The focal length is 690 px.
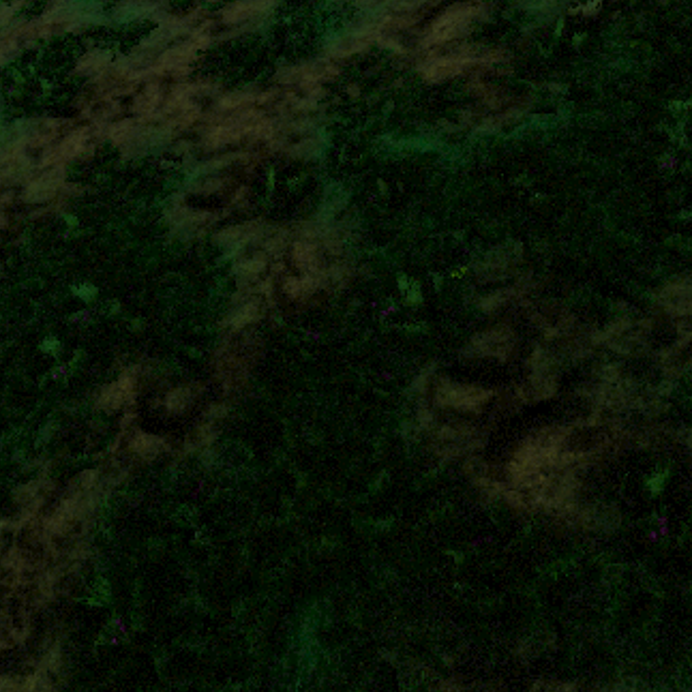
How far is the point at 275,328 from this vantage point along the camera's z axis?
6609 millimetres

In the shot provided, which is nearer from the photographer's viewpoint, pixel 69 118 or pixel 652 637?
pixel 652 637

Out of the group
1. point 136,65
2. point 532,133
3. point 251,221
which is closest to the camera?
point 532,133

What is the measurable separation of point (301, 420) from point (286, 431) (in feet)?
0.55

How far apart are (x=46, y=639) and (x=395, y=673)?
9.57 ft

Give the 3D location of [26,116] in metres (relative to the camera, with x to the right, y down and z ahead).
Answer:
(-5.43, -3.90, 10.93)

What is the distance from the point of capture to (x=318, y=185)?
25.4 ft

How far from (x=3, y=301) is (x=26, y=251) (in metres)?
0.74

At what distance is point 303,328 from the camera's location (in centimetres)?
642

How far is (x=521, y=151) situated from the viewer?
6.86 metres

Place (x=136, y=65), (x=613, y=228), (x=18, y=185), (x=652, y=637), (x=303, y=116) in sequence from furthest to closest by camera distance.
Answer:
(x=136, y=65) → (x=18, y=185) → (x=303, y=116) → (x=613, y=228) → (x=652, y=637)

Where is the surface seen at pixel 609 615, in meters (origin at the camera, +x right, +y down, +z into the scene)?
(1.65, 1.65, 4.75)

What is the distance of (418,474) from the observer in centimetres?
561

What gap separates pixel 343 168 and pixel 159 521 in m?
4.20

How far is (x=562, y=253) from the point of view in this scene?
621 cm

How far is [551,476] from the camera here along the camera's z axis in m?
5.29

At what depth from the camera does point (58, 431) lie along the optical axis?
7.09m

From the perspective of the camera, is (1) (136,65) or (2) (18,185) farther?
(1) (136,65)

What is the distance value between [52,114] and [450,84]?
6.84 m

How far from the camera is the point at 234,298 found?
7257 millimetres

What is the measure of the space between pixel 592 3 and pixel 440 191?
2.97m

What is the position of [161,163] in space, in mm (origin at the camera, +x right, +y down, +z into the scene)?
(-2465, -2450, 8768)

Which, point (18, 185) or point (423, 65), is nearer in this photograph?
point (423, 65)
